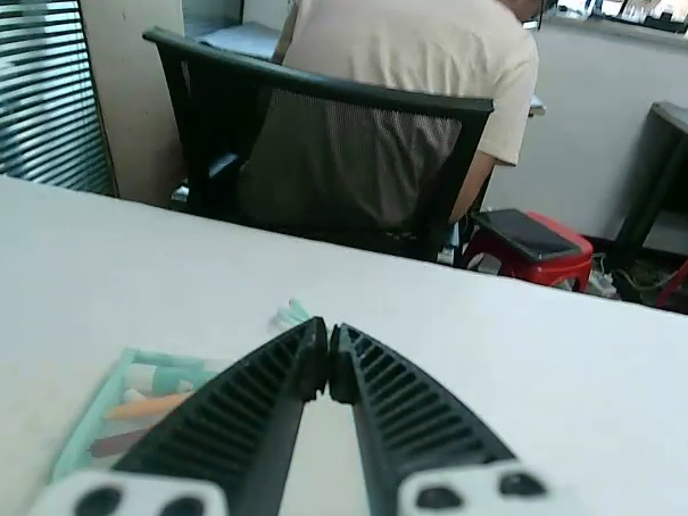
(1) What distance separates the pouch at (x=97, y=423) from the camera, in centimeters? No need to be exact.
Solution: 35 cm
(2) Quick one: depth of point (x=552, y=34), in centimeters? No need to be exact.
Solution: 207 cm
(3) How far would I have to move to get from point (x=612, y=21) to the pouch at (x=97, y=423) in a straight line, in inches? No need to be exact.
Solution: 91 in
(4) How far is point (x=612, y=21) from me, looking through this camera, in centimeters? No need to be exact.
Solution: 200 cm
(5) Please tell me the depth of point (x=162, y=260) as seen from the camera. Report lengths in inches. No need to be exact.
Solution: 20 in
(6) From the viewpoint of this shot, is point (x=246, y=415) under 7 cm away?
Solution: no
